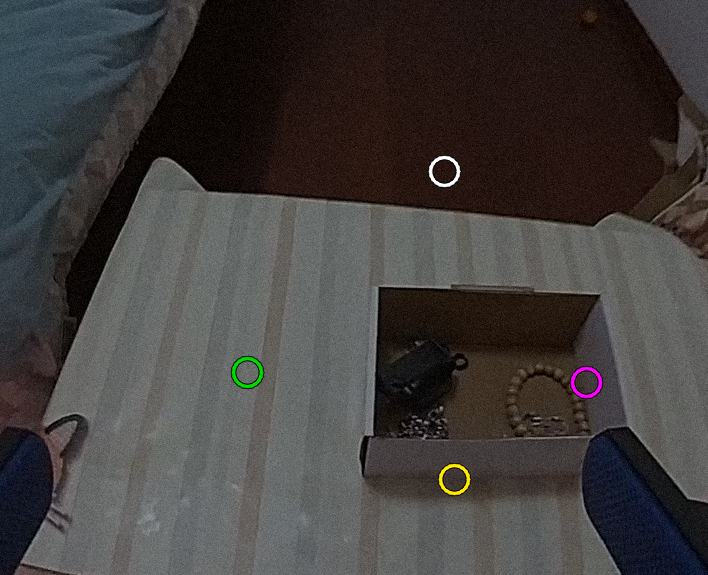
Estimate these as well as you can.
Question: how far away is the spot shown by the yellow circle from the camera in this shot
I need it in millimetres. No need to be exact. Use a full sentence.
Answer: The distance from the camera to the spot shown by the yellow circle comes out to 456 millimetres.

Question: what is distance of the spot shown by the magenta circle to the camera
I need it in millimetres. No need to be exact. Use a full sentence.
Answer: Along the camera's viewing axis, the spot shown by the magenta circle is 490 millimetres out.

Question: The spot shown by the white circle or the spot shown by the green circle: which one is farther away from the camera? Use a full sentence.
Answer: Of the spot shown by the white circle and the spot shown by the green circle, the one farther from the camera is the spot shown by the white circle.

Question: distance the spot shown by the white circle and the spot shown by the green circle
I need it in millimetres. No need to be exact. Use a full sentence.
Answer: The straight-line distance between the spot shown by the white circle and the spot shown by the green circle is 922 millimetres.

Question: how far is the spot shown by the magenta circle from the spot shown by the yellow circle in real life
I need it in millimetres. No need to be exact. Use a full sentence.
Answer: Taking depth into account, the spot shown by the yellow circle and the spot shown by the magenta circle are 133 millimetres apart.

